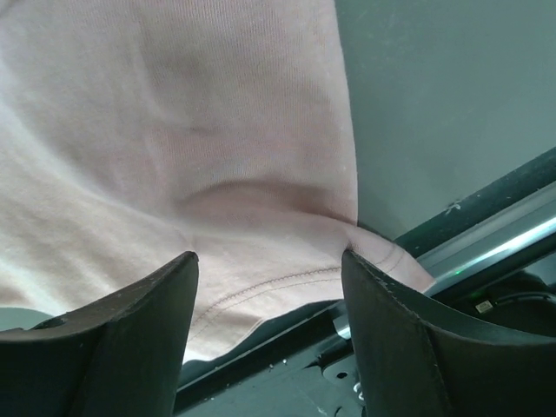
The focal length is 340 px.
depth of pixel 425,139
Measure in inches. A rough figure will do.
Approx. 5 inches
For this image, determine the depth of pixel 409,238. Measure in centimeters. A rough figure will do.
Approx. 19 centimeters
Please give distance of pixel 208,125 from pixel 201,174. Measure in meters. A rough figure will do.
Approx. 0.02 meters
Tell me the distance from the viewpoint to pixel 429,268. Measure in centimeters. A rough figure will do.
Approx. 19 centimeters
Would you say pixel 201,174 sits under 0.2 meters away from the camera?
Yes
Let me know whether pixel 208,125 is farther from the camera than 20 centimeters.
No
